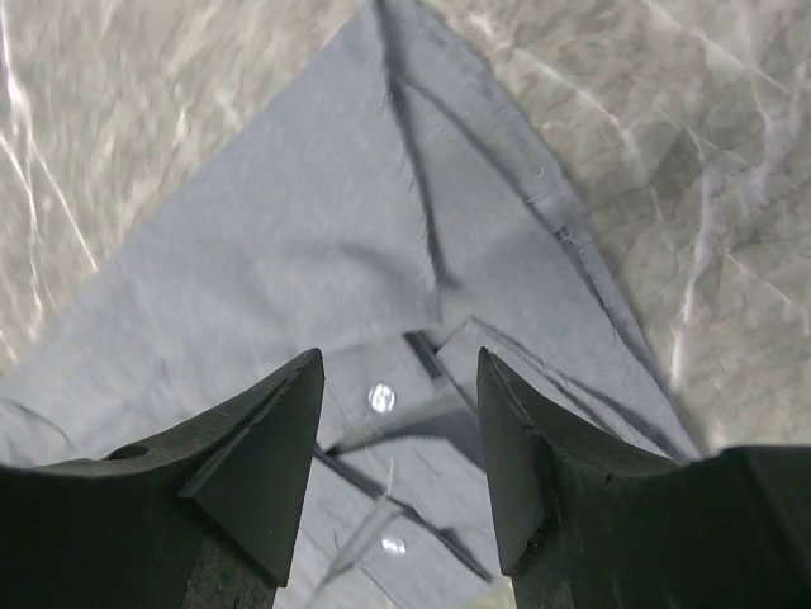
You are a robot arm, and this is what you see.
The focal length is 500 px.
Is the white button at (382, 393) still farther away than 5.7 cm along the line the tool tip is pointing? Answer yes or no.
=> No
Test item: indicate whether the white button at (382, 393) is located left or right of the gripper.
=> left
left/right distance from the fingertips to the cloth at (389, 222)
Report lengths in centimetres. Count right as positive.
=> -0.6
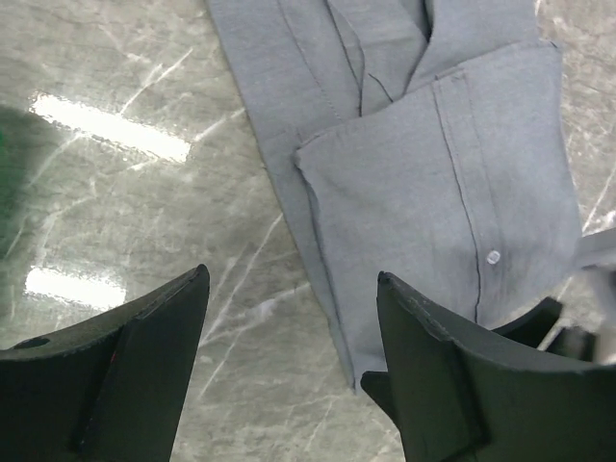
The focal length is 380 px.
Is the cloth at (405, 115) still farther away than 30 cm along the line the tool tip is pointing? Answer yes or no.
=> No
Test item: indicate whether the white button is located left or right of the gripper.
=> right
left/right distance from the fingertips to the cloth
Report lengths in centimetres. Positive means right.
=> +7.6
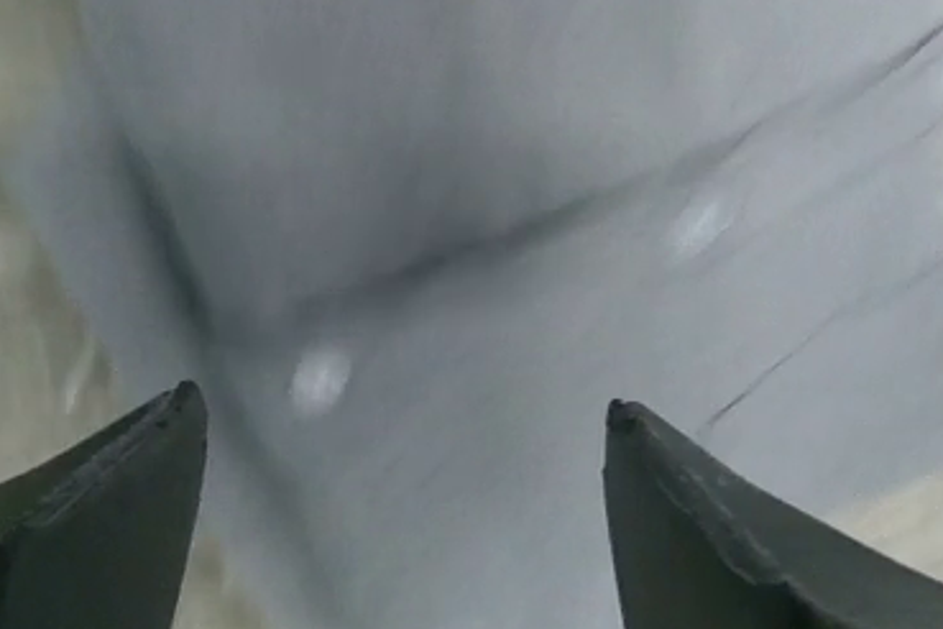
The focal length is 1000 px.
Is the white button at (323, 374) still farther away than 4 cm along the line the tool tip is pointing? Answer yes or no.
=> Yes
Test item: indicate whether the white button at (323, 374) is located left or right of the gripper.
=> left
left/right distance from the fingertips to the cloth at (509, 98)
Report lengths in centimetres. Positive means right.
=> +2.0
